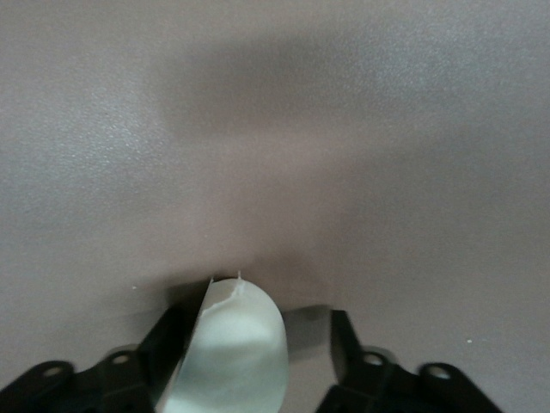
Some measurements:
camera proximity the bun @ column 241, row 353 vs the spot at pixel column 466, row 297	The bun @ column 241, row 353.
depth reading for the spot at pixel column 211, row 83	4.8 in.
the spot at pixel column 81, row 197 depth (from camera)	5.1 in.
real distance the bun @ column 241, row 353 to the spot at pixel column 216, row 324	0.5 in.
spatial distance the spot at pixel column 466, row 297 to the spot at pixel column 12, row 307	8.0 in.
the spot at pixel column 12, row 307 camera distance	5.5 in.
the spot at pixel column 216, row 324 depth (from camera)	4.6 in.
